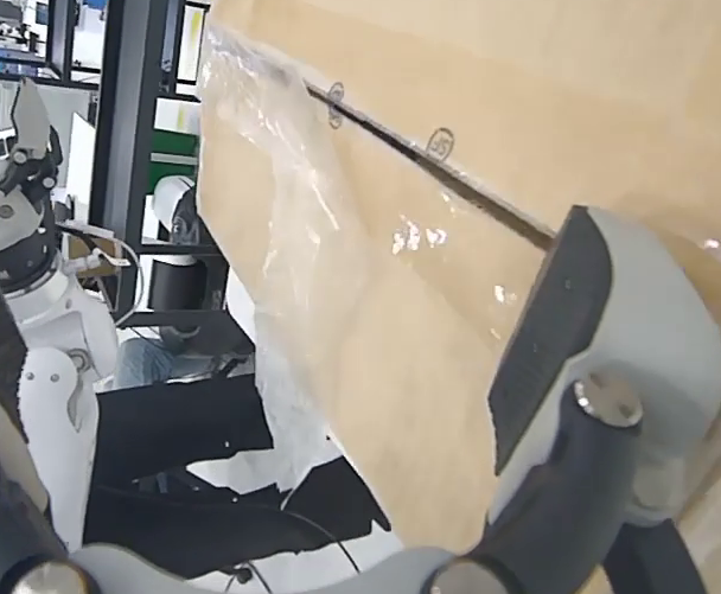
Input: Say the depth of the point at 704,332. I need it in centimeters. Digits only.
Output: 8.7
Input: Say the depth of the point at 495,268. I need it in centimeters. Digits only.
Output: 14.8
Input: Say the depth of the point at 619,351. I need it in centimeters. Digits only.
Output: 8.5
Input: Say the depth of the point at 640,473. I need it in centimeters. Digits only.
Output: 8.4
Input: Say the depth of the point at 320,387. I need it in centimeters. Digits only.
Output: 23.8
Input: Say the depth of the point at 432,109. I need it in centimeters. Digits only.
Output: 16.0
